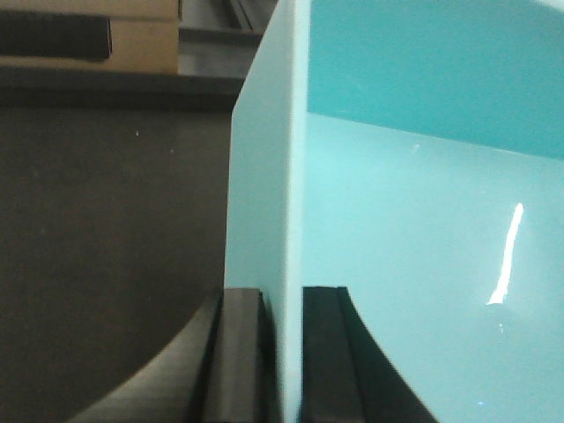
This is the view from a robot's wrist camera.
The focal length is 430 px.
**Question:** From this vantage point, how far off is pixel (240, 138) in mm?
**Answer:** The camera is 199 mm from pixel (240, 138).

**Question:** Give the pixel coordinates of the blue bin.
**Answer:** (415, 229)

